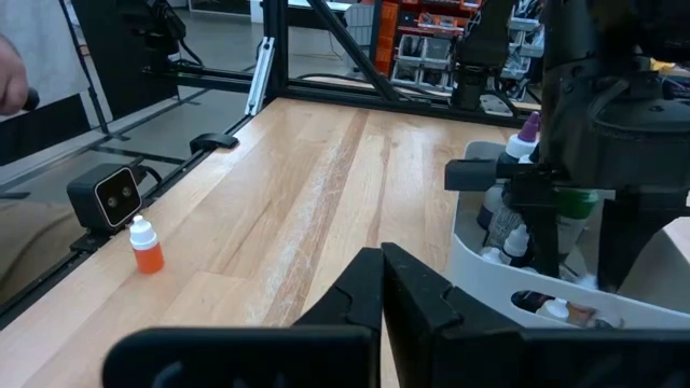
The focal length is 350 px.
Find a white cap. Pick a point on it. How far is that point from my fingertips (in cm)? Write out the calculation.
Where the fingertips would meet: at (380, 255), depth ≈ 10.9 cm
White cap: at (142, 235), depth ≈ 25.8 cm
Forward = object depth - fingertip depth = 25.8 - 10.9 = 14.9 cm
Right of the fingertips ≈ -16.2 cm
Down from the fingertips ≈ 1.1 cm
Straight-line distance = √(forward² + right² + down²) = √(14.9² + (-16.2)² + 1.1²) = 22.0 cm
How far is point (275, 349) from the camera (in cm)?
3.6
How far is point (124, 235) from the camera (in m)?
0.311
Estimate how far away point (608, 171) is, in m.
0.179
